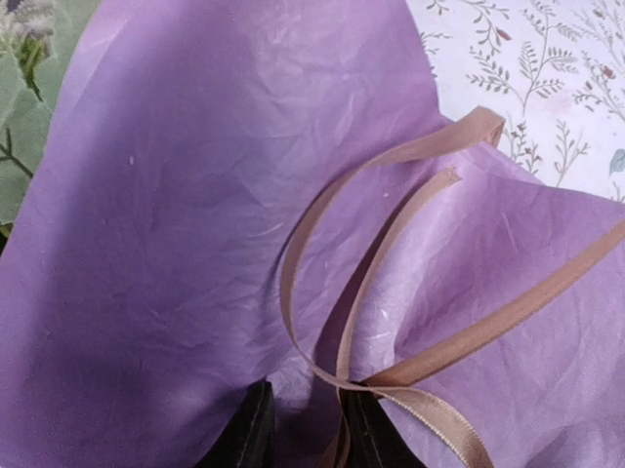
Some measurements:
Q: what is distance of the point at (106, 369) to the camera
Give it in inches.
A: about 3.1 in
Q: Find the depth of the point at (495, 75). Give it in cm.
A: about 14.3 cm
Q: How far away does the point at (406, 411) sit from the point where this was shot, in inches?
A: about 3.4 in
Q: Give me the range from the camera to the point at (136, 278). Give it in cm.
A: about 7.6 cm
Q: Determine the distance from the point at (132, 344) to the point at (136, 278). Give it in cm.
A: about 2.0 cm
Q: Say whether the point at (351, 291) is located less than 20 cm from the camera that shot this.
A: yes
